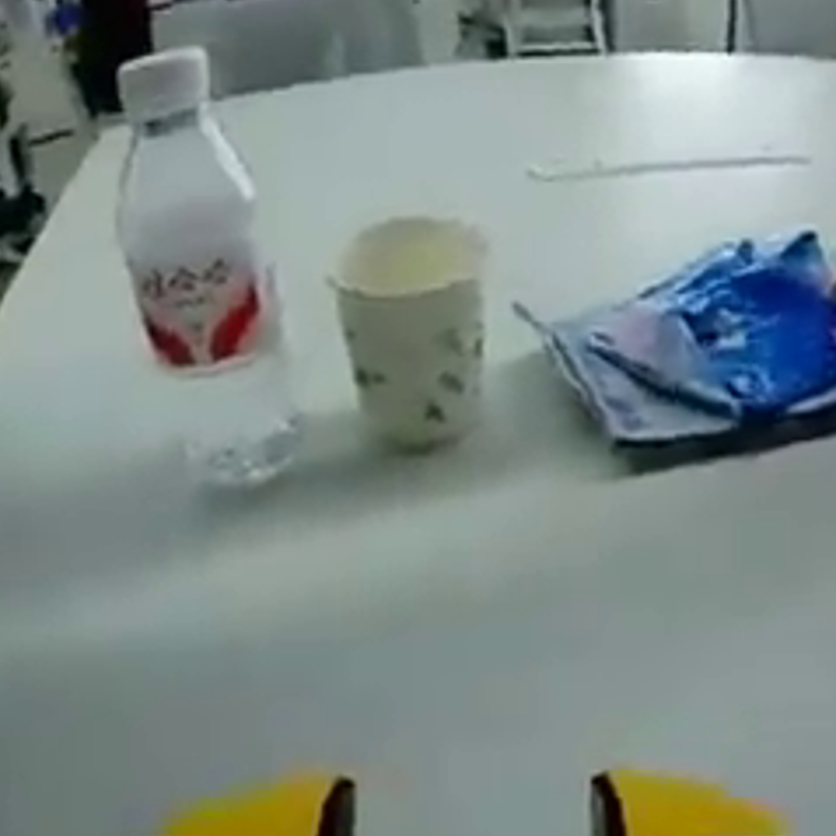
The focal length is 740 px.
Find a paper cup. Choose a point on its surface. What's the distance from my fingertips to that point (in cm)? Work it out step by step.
Where the fingertips would meet: at (458, 741), depth ≈ 12.4 cm
Paper cup: at (407, 407), depth ≈ 29.8 cm
Forward = object depth - fingertip depth = 29.8 - 12.4 = 17.4 cm
Right of the fingertips ≈ -2.4 cm
Down from the fingertips ≈ -7.0 cm
Straight-line distance = sqrt(forward^2 + right^2 + down^2) = sqrt(17.4^2 + (-2.4)^2 + (-7.0)^2) = 18.9 cm
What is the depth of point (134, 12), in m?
1.858
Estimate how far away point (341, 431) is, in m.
0.329
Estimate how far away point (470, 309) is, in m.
0.278
